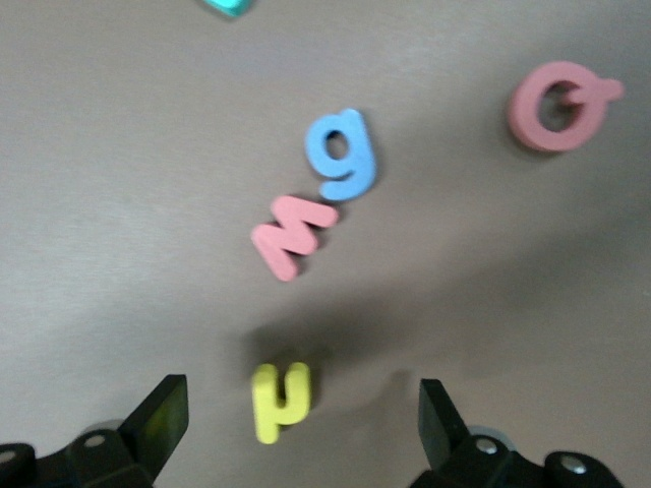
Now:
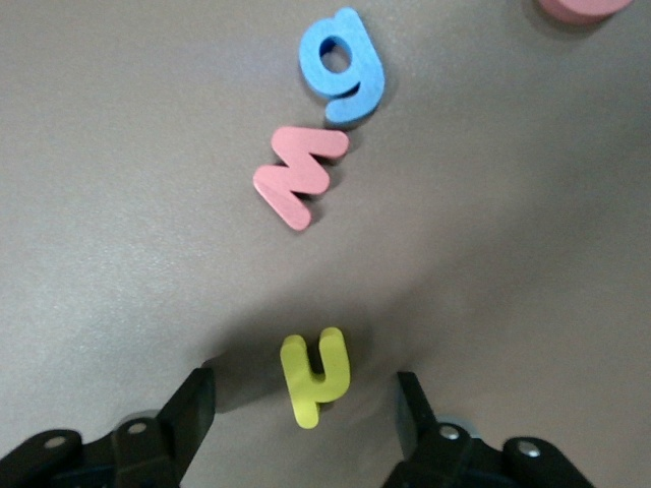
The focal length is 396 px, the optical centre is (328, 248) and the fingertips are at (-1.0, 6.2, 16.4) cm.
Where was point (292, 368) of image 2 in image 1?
[259, 392]
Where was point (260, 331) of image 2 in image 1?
[239, 356]
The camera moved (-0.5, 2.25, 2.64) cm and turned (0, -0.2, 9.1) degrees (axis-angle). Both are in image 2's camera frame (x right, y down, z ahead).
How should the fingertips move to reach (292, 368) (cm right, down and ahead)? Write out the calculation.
Same point in image 1: (259, 392)
Lens distortion: small
Without the rotation = (259, 392) rotated by (0, 0.2, -9.1) degrees = (284, 401)
Disparity in y = 401 − 368 = 33 px
Pixels from centre = 401 − 248 = 153 px
Depth = (focal length × move down − pixels from centre × move ahead) ÷ disparity = (396 × 2.25 − 153 × 2.64) ÷ 33 = (891 − 403.92) ÷ 33 = 487.08 ÷ 33 = 14.8 cm
Right of the camera = (x − centre x) × depth ÷ focal length = (292 − 328) × 14.8 ÷ 396 = -1.3 cm
Down from the camera = (y − centre y) × depth ÷ focal length = (368 − 248) × 14.8 ÷ 396 = 4.5 cm
From the fingertips = (right, down, depth) − fingertips = (-1.3, 4.5, 14.8) − (-1.0, 6.2, 16.4) = (-0.3, -1.7, -1.6) cm
Between the fingers? no
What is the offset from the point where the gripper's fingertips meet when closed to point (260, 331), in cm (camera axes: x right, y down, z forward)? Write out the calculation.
Same point in image 1: (239, 356)
Lens distortion: small
Without the rotation = (239, 356) rotated by (0, 0.2, -9.1) degrees = (259, 369)
Disparity in y = 369 − 331 = 38 px
Pixels from centre = 369 − 248 = 121 px
Depth = (focal length × move down − pixels from centre × move ahead) ÷ disparity = (396 × 2.25 − 121 × 2.64) ÷ 38 = (891 − 319.44) ÷ 38 = 571.56 ÷ 38 = 15.0 cm
Right of the camera = (x − centre x) × depth ÷ focal length = (260 − 328) × 15.0 ÷ 396 = -2.6 cm
Down from the camera = (y − centre y) × depth ÷ focal length = (331 − 248) × 15.0 ÷ 396 = 3.1 cm
From the fingertips = (right, down, depth) − fingertips = (-2.6, 3.1, 15.0) − (-1.0, 6.2, 16.4) = (-1.6, -3.1, -1.4) cm
Between the fingers? no
